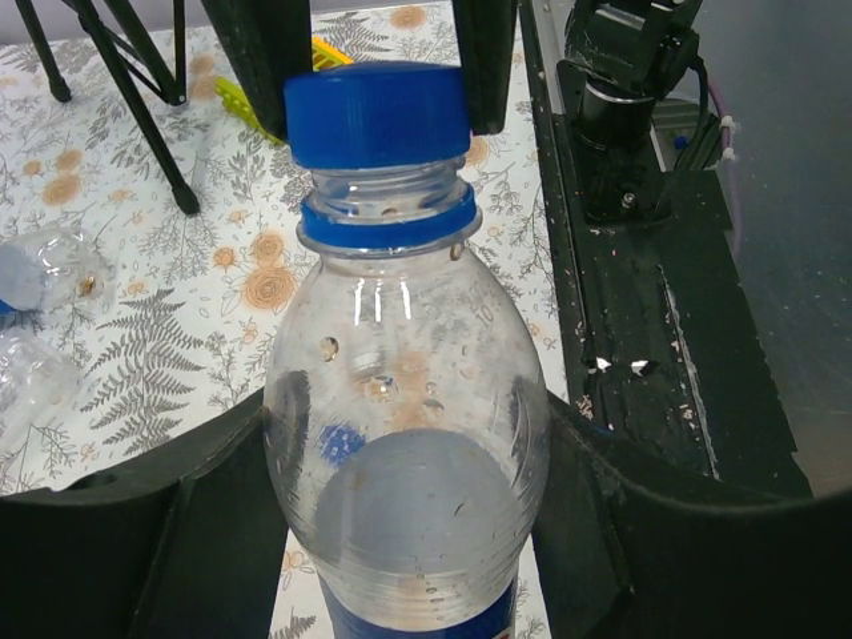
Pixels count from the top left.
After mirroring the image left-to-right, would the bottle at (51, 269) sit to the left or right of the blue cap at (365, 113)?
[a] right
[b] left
[a] right
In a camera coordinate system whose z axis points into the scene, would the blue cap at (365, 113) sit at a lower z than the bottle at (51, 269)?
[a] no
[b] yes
[b] yes
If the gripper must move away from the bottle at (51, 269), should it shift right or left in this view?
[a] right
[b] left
[a] right
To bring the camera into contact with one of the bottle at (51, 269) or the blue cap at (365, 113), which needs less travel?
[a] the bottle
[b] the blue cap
[b] the blue cap
